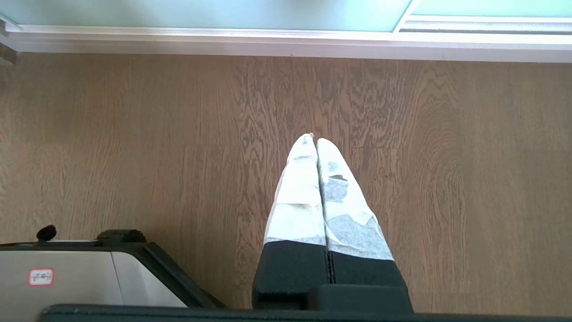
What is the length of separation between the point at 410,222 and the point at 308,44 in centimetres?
45.7

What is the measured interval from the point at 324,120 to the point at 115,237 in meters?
0.481

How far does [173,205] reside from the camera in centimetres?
63.8

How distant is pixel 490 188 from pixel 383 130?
0.895 feet

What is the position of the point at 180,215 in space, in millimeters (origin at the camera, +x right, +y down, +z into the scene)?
(-238, 116, 635)

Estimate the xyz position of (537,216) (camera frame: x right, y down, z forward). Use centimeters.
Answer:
(55.4, 12.0, 64.1)

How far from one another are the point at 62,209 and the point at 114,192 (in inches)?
4.73

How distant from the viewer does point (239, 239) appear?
630 millimetres

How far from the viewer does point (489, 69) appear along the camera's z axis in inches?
26.83

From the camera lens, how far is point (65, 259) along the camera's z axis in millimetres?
377

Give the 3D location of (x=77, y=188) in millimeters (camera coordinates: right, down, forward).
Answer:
(-474, 58, 641)

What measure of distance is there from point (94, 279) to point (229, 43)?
1.682ft

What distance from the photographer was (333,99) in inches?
26.41

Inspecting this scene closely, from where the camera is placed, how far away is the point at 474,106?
670 mm

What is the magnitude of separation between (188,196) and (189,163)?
73 millimetres

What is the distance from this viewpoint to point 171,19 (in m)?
0.594

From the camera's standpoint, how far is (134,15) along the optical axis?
586mm

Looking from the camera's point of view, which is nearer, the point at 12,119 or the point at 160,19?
the point at 160,19

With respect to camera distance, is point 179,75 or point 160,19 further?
point 179,75

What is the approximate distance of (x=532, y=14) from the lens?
0.552m
